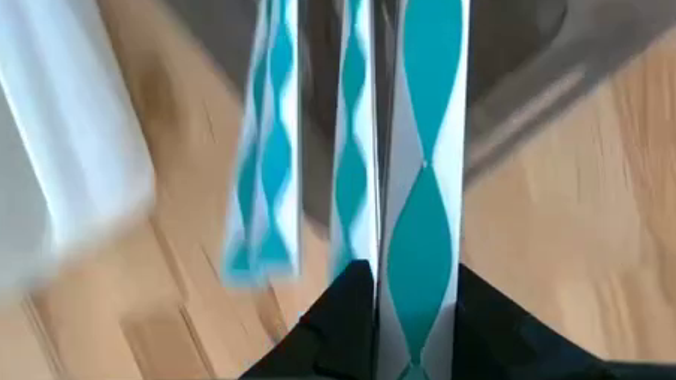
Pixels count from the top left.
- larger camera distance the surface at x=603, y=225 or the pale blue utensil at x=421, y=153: surface at x=603, y=225
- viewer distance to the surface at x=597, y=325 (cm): 22.6
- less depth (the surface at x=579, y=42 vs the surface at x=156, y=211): surface at x=579, y=42
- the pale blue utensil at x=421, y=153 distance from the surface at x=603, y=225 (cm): 17.6
